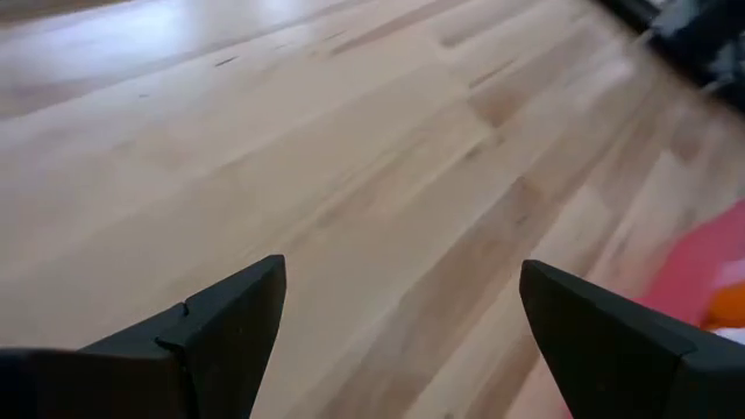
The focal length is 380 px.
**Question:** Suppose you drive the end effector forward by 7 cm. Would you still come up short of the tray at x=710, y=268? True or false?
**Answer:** true

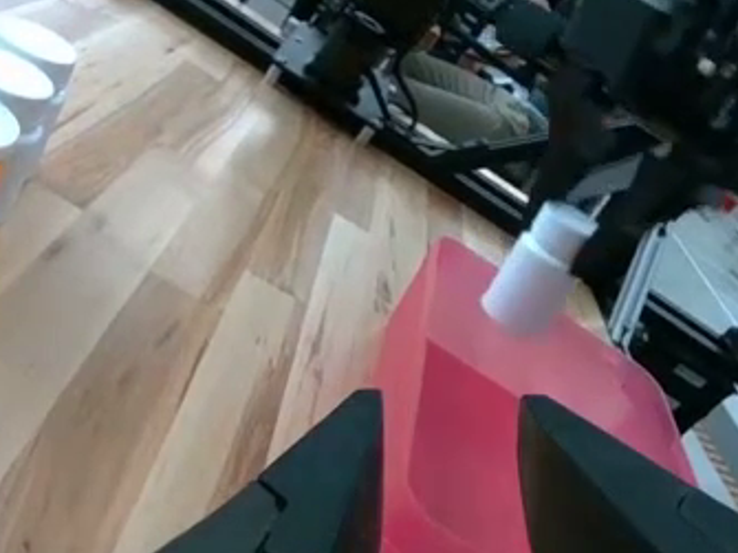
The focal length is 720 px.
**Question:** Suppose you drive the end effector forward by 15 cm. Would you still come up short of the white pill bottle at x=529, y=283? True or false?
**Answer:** true

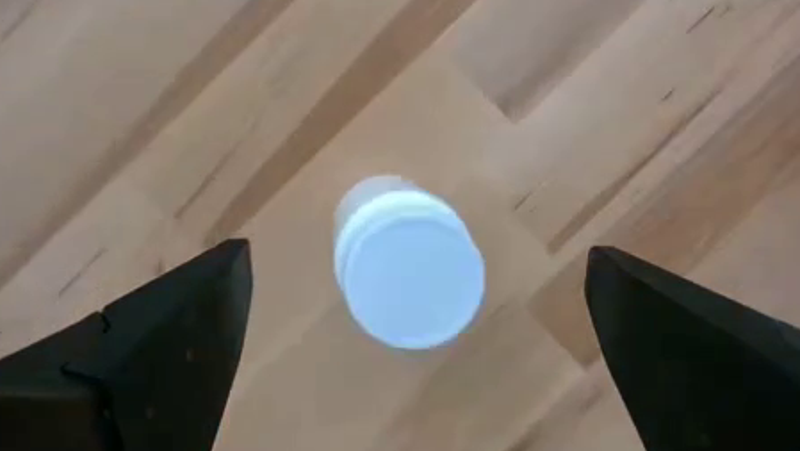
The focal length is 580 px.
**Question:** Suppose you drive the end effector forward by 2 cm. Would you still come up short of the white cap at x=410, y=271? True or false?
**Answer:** true

